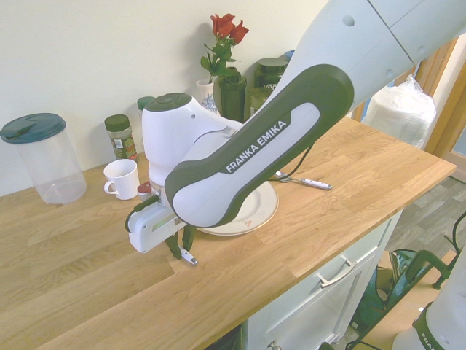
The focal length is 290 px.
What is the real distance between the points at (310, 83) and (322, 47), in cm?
3.8
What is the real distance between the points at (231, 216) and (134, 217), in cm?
19.2
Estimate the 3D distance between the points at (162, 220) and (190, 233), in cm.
10.8
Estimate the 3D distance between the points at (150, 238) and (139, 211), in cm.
5.8
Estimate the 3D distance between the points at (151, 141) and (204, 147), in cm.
8.8
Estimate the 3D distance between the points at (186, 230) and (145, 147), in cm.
23.0
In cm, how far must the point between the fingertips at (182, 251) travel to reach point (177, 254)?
3.4
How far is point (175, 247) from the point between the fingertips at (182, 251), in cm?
5.3
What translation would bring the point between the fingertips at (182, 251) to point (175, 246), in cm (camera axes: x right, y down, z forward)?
-0.5, -2.6, -5.2
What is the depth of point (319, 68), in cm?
26.1
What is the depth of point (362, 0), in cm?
25.3
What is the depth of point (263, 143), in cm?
29.2
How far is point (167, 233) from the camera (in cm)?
52.1
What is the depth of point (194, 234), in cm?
60.5
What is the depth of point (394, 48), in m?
0.258
